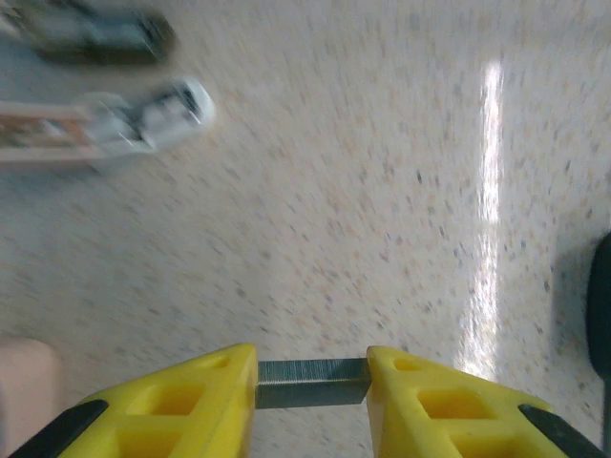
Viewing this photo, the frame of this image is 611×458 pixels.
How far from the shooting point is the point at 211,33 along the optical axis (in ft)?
0.640

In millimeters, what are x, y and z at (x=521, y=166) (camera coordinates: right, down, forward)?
(110, -32, 187)

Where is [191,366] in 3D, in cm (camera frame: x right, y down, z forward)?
(-2.3, 2.8, 7.6)

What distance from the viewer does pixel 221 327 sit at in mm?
198

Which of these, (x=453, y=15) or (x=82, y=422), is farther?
(x=453, y=15)

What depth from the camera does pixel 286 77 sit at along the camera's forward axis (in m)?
0.193

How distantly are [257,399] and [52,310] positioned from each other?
173mm

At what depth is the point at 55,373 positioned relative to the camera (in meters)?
0.199

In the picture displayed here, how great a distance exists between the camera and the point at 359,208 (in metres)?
0.193

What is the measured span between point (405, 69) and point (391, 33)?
0.064 ft

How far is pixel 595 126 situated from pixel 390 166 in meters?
0.104

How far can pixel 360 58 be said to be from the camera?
0.191m

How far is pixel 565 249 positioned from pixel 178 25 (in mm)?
233

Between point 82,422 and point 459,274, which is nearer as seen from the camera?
point 82,422

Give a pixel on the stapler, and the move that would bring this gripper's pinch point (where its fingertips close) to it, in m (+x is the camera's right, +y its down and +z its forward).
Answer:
(106,129), offset (-0.097, -0.082, 0.084)

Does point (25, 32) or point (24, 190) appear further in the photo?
point (24, 190)

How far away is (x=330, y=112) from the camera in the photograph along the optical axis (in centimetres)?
19.2

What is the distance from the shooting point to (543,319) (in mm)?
188
